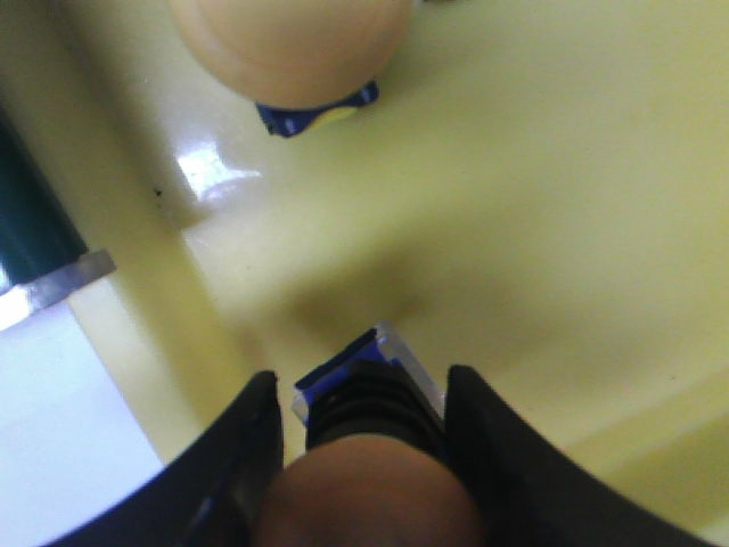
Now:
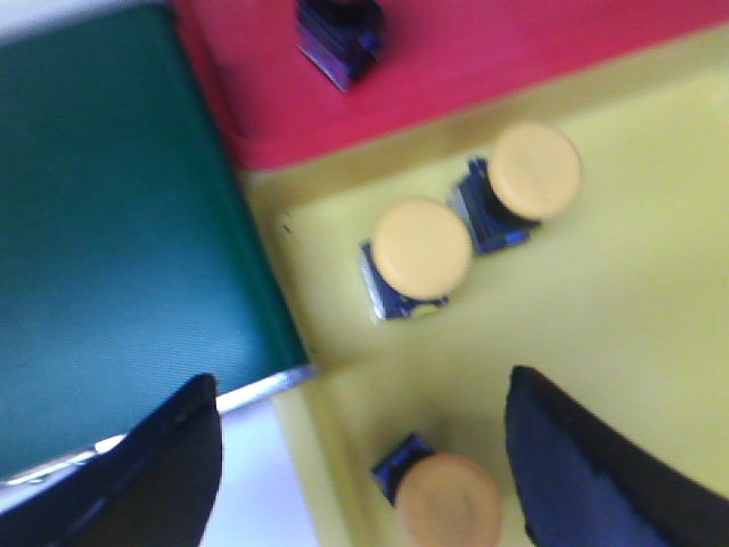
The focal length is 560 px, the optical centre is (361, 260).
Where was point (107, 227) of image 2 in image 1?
out of view
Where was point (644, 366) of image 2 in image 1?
[701, 172]
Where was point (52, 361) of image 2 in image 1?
out of view
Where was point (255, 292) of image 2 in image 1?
out of view
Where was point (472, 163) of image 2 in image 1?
out of view
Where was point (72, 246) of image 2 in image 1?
out of view
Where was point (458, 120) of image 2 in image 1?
out of view
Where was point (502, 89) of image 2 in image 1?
out of view
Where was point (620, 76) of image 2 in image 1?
out of view
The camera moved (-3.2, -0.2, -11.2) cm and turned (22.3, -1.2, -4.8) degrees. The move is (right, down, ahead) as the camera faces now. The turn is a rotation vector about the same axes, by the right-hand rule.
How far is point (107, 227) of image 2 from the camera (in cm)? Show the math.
In image 1: out of view, so can't triangulate
Estimated depth ≈ 21.0 cm
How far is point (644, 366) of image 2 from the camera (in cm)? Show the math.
In image 1: (701, 172)
Lens distortion: small
Corrected for the turn = (701, 172) rotated by (-22.3, 1.2, 4.8) degrees = (723, 424)
Parallax in x = 723 − 644 = 79 px
Pixels from centre = 723 − 361 = 362 px
Depth = (focal length × move right − pixels from centre × move ahead) ÷ parallax = (560 × (-3.2) − 362 × (-11.2)) ÷ 79 = (-1792 − (-4054.4)) ÷ 79 = 2262.4 ÷ 79 = 28.6 cm
